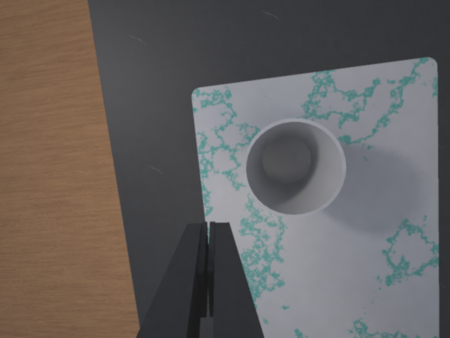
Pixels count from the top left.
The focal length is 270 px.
Question: Need depth of the cup located at (294,167) from the camera. Answer in a sentence.
Answer: That's 30.9 cm.

Question: How far is the surface at (284,182) beyond where the jaws currently end, along the gripper axis? Tell me briefly.
Answer: 20.0 cm forward.

Question: For the next grasp on the cup located at (294,167), shift left or shift right? Tell me briefly.
Answer: Easy: right.

